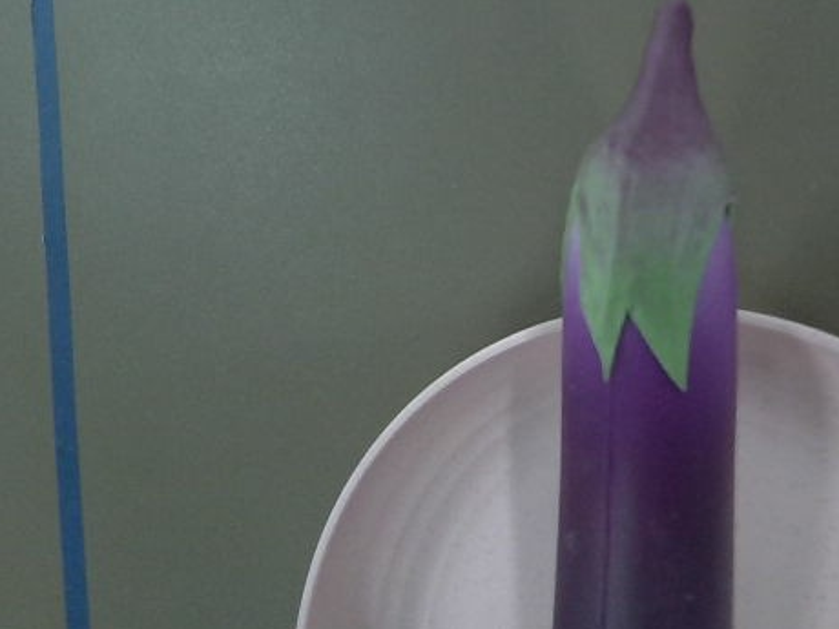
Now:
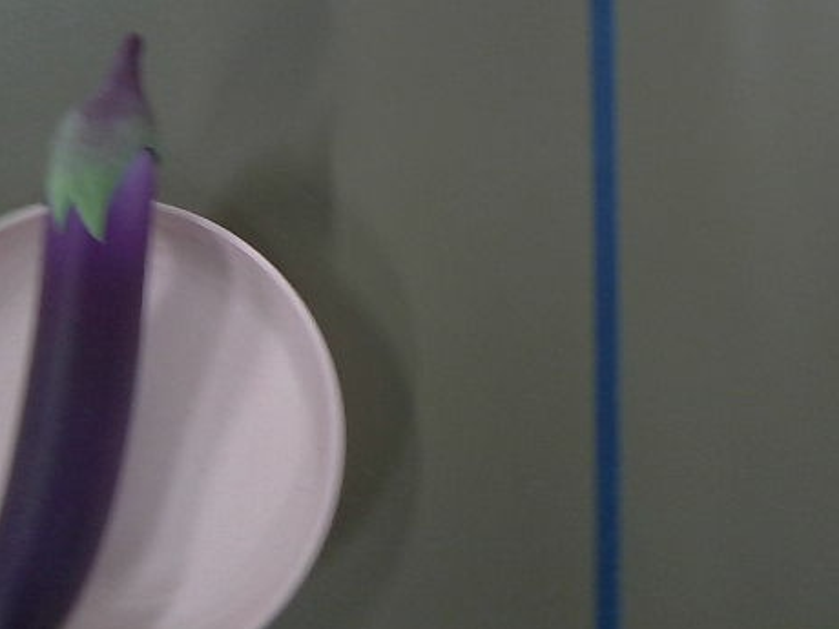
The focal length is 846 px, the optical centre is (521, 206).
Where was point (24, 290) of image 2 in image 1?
[492, 468]
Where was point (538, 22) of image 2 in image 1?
out of view
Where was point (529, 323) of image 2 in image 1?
out of view
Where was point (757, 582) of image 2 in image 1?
out of view
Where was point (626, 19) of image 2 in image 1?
out of view
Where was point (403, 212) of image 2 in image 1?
out of view
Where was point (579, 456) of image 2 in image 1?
out of view
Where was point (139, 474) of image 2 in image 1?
out of view
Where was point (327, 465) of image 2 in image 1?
out of view
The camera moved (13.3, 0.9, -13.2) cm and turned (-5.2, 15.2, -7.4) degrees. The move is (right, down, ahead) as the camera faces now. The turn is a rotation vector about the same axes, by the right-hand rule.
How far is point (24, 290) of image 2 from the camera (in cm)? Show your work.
Match in image 1: (492, 468)
Lens distortion: small
Corrected for the turn = (492, 468) rotated by (5.2, -15.2, 7.4) degrees = (233, 376)
Shift in x = 233 - 24 = 209 px
Pixels from centre = 233 - 521 = -288 px
Depth = (focal length × move right - pixels from centre × move ahead) / shift = (846 × 13.3 - (-288) × (-13.2)) / 209 = (11251.8 - 3801.6) / 209 = 7450.2 / 209 = 35.6 cm
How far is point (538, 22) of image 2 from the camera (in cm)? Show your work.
Match in image 1: out of view, so can't triangulate
Depth by eye ≈ 35.5 cm
